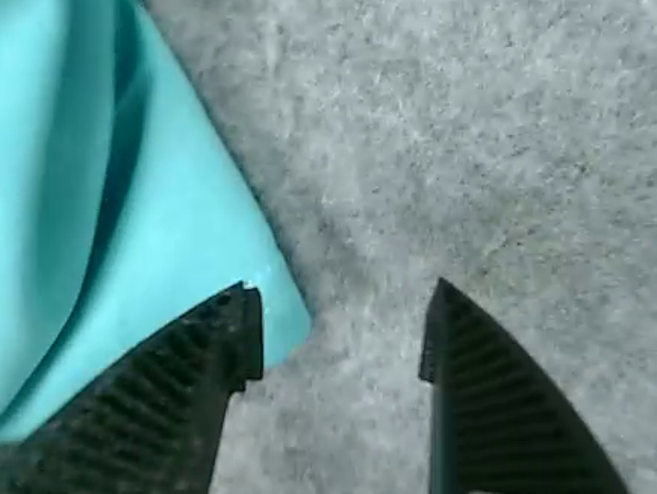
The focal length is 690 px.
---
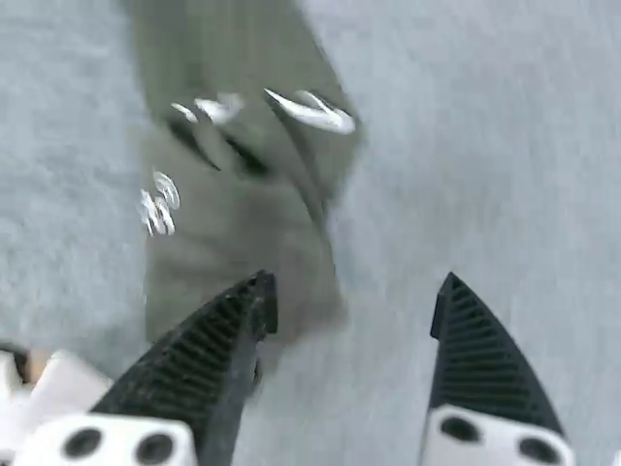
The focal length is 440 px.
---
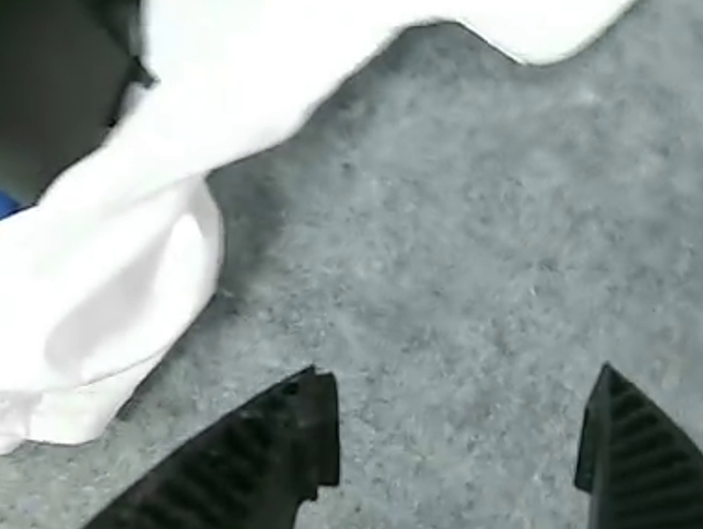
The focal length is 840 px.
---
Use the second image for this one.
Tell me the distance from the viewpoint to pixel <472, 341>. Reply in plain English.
About 10.0 cm.

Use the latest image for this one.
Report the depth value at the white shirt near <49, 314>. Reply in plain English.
It's 20.9 cm away.

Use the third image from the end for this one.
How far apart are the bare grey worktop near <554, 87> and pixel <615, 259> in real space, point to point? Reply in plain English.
~4.2 cm

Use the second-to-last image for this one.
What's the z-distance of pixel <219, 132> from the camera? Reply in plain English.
26.1 cm.

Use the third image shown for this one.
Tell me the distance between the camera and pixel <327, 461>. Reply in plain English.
Close to 12.9 cm.

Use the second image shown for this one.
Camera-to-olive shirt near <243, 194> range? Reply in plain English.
Somewhere near 27.2 cm.

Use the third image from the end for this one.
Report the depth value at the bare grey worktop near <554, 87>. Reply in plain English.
Close to 14.7 cm.

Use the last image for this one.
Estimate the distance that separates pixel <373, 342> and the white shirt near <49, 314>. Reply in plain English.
Somewhere around 9.8 cm.

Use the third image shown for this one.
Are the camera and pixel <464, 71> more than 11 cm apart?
yes

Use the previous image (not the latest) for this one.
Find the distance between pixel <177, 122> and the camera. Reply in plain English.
Maybe 25.4 cm.

